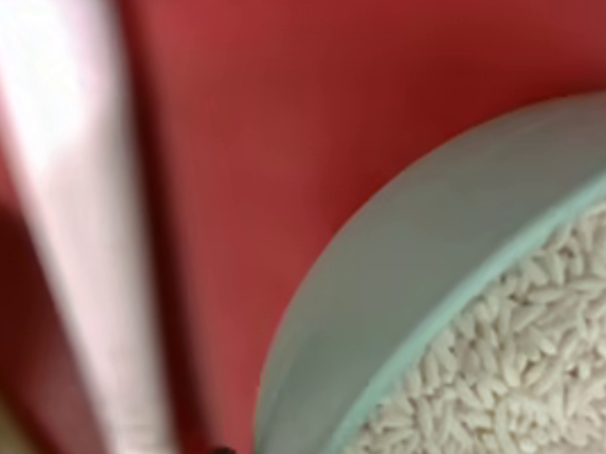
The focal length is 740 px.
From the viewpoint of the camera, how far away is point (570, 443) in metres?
0.116

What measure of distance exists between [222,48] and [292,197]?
0.089ft

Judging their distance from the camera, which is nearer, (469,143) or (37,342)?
(469,143)

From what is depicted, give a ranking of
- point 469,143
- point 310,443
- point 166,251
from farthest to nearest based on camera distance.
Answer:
point 166,251 > point 469,143 > point 310,443

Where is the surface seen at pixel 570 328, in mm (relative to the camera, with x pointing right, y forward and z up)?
(40, 113, -15)

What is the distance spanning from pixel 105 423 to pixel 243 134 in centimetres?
6.1

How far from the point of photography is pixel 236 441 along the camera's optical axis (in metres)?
0.141

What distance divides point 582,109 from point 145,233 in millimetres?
70

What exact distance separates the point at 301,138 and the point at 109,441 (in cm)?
6.9

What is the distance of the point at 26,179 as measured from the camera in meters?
0.117

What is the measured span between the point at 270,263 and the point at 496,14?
0.054 m

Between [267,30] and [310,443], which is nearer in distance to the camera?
[310,443]

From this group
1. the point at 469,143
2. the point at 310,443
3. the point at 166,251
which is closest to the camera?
the point at 310,443

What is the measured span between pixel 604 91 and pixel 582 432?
5.2cm

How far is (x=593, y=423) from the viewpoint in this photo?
0.116m

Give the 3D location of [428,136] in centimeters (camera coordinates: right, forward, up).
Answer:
(2.0, 11.9, 1.5)

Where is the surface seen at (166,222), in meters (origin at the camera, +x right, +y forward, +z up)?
(-0.024, 0.125, 0.001)

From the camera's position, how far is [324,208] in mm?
124

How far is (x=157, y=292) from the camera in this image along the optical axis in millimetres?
129

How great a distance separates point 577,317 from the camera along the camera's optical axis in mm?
113

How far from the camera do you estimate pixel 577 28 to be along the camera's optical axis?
0.368 feet

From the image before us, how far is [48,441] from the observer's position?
0.469ft

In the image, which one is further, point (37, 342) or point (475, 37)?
point (37, 342)
